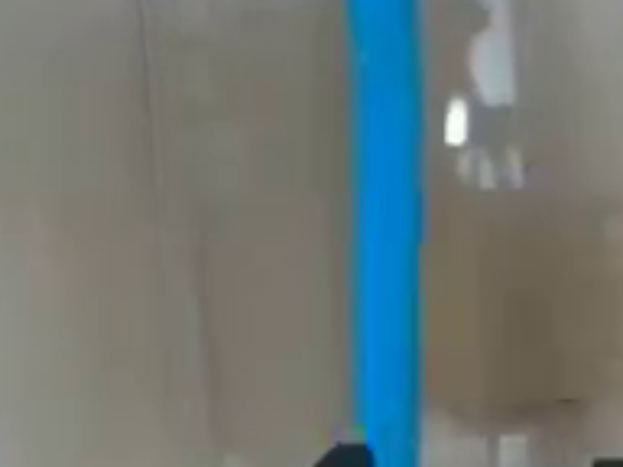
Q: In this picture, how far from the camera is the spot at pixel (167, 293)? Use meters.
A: about 0.141m
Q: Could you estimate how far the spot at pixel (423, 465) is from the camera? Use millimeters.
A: about 144mm
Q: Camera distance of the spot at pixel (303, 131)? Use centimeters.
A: about 13.8cm
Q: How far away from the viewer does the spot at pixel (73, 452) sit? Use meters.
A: about 0.144m
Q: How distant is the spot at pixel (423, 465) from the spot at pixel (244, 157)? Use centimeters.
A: about 4.9cm
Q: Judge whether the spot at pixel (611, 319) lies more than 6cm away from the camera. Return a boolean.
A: true
